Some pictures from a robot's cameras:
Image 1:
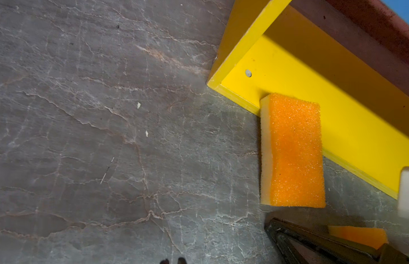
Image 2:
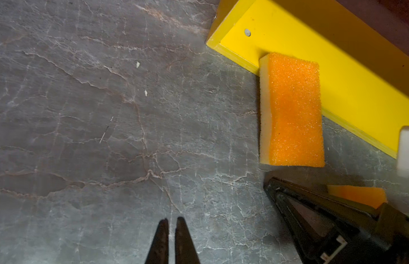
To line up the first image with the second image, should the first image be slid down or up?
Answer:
up
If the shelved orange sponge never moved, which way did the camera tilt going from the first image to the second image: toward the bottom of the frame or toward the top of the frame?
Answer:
toward the bottom of the frame
